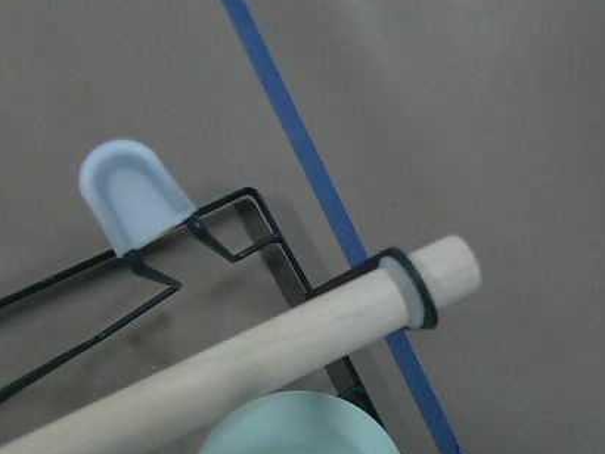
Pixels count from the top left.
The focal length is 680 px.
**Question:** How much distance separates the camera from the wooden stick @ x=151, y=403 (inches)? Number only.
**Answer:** 5.3

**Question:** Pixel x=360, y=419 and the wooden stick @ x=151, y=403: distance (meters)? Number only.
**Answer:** 0.092

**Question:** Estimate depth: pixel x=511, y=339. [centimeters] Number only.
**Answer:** 33.0

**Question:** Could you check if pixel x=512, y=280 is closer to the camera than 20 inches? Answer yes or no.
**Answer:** Yes.

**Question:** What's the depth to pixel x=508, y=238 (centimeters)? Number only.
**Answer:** 34.0

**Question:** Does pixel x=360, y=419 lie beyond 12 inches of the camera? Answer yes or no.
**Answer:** No.

